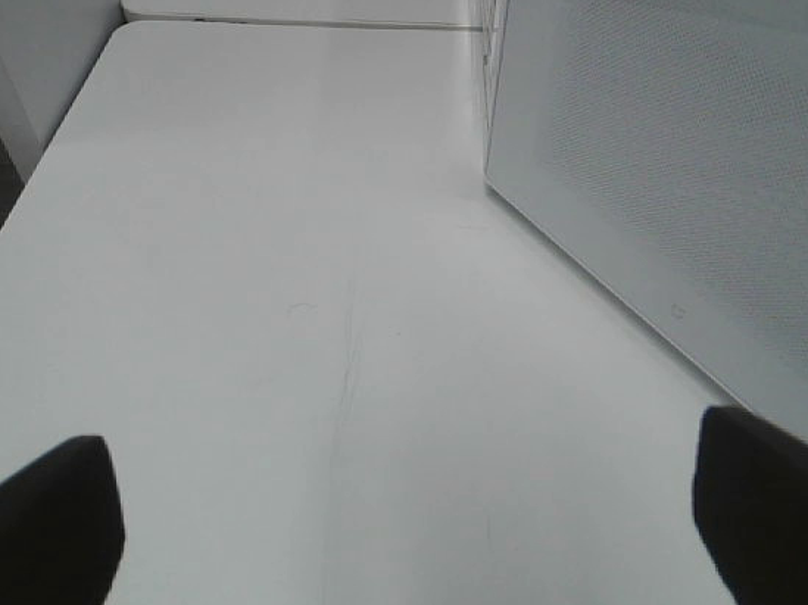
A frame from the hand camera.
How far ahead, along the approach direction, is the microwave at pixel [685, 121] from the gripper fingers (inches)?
10.5
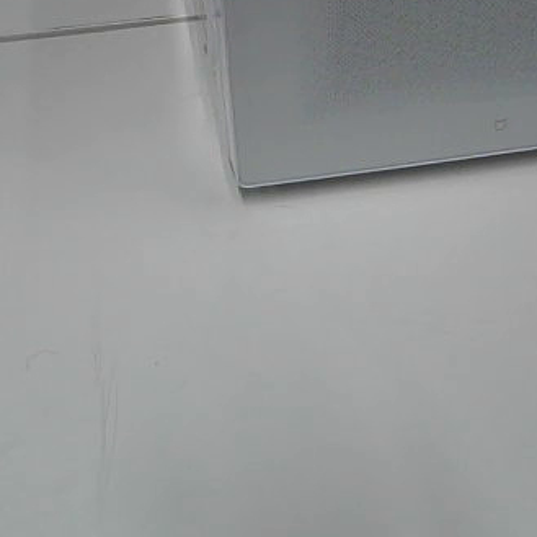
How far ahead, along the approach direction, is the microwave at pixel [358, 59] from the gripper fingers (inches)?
14.9
